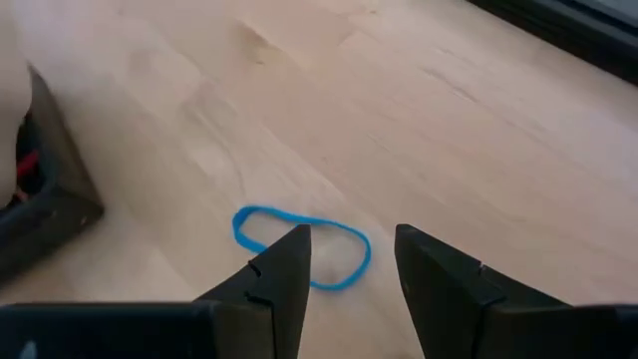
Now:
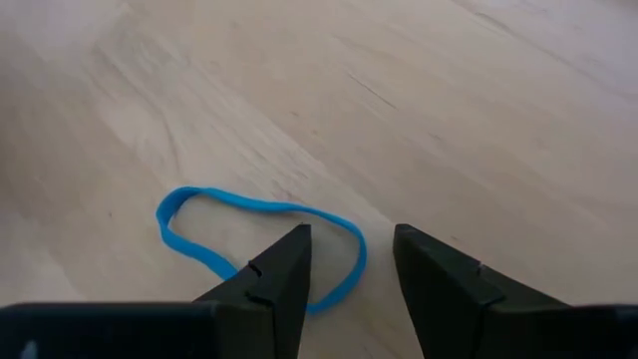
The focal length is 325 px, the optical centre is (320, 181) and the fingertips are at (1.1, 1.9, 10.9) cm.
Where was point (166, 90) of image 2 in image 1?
[235, 137]
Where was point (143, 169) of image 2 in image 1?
[220, 192]
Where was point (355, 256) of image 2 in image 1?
[362, 255]
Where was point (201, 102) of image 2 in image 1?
[259, 146]
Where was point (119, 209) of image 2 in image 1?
[204, 219]
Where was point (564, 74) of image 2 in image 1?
[523, 139]
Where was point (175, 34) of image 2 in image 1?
[240, 98]
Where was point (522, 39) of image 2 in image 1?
[492, 111]
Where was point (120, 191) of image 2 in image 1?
[205, 207]
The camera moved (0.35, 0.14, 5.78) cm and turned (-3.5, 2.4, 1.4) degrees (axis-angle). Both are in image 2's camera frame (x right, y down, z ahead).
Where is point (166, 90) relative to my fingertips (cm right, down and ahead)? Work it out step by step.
Match in image 1: (235, 137)
Lens distortion: small
Corrected for the turn = (235, 137) rotated by (3.5, -2.4, -1.4) degrees = (218, 118)
Disparity in x = 218 − 166 = 52 px
Pixels from centre = 218 − 320 = -102 px
Depth = (focal length × move right − pixels from centre × move ahead) ÷ disparity = (325 × 0.35 − (-102) × 5.78) ÷ 52 = (113.75 − (-589.56)) ÷ 52 = 703.31 ÷ 52 = 13.5 cm
Right of the camera = (x − centre x) × depth ÷ focal length = (166 − 320) × 13.5 ÷ 325 = -6.4 cm
Down from the camera = (y − centre y) × depth ÷ focal length = (90 − 181) × 13.5 ÷ 325 = -3.8 cm
Offset = (right, down, depth) − fingertips = (-6.4, -3.8, 13.5) − (1.1, 1.9, 10.9) = (-7.5, -5.7, 2.6) cm
Between the fingers? no
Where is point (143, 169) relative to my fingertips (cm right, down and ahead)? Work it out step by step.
Match in image 1: (220, 192)
Lens distortion: small
Corrected for the turn = (220, 192) rotated by (3.5, -2.4, -1.4) degrees = (205, 175)
Disparity in x = 205 − 143 = 62 px
Pixels from centre = 205 − 320 = -115 px
Depth = (focal length × move right − pixels from centre × move ahead) ÷ disparity = (325 × 0.35 − (-115) × 5.78) ÷ 62 = (113.75 − (-664.7)) ÷ 62 = 778.45 ÷ 62 = 12.6 cm
Right of the camera = (x − centre x) × depth ÷ focal length = (143 − 320) × 12.6 ÷ 325 = -6.9 cm
Down from the camera = (y − centre y) × depth ÷ focal length = (169 − 181) × 12.6 ÷ 325 = -0.5 cm
Offset = (right, down, depth) − fingertips = (-6.9, -0.5, 12.6) − (1.1, 1.9, 10.9) = (-8.0, -2.4, 1.7) cm
Between the fingers? no
